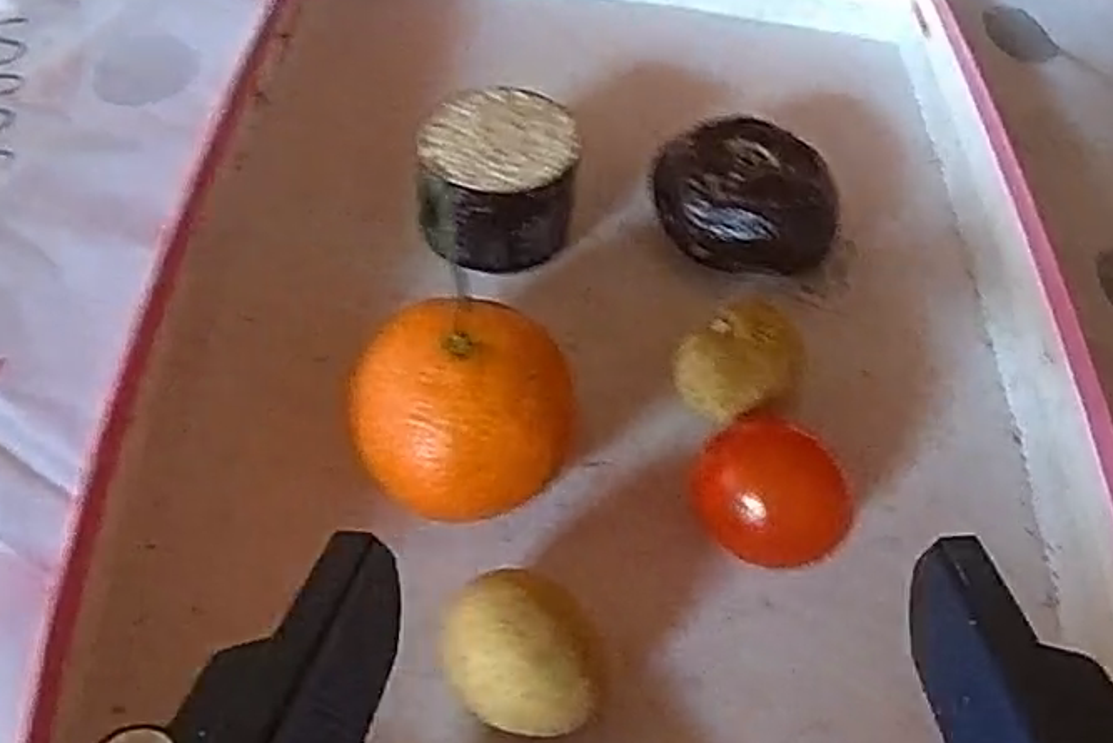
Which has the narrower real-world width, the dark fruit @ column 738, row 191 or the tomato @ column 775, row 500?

the tomato

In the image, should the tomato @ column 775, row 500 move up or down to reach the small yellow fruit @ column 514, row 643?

down

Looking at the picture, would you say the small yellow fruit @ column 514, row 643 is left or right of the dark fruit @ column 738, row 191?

left

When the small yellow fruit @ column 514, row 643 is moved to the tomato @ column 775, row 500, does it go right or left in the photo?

right

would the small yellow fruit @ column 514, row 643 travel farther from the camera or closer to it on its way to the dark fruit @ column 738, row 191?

farther

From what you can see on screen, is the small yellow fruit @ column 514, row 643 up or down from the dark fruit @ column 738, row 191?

down

